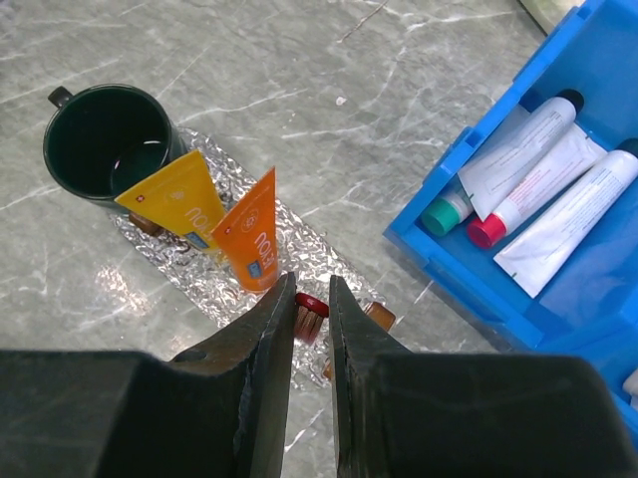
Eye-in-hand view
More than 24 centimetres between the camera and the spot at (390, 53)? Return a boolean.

true

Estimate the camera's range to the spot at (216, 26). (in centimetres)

39.9 centimetres

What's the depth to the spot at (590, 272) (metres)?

0.301 metres

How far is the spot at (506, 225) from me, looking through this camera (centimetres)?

33.0 centimetres

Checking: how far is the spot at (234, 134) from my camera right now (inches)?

14.7 inches

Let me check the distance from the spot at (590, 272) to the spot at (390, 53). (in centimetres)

27.4 centimetres

